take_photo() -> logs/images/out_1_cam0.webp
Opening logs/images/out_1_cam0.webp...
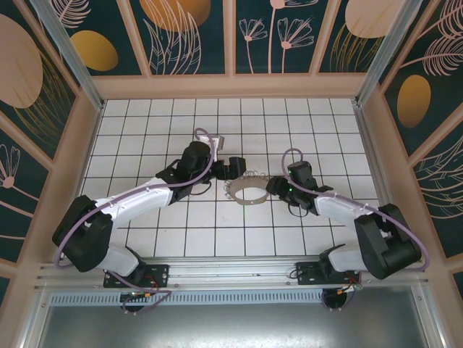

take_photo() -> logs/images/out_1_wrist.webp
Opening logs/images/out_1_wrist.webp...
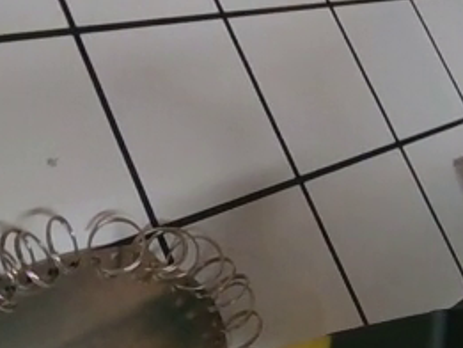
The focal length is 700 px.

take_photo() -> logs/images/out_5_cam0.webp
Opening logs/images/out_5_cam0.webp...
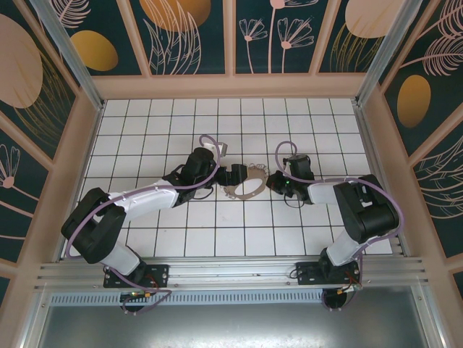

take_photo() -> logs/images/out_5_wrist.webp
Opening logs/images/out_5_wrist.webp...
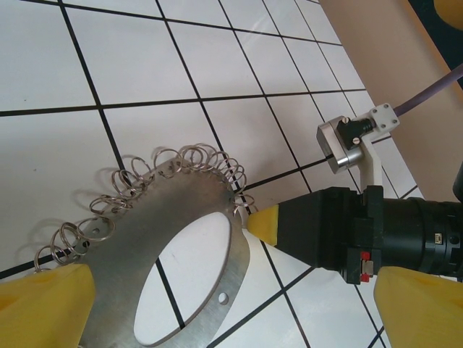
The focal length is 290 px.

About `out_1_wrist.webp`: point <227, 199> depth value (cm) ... 34.0
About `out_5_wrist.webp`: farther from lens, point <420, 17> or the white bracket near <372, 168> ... point <420, 17>
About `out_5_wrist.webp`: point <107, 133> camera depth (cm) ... 22.3
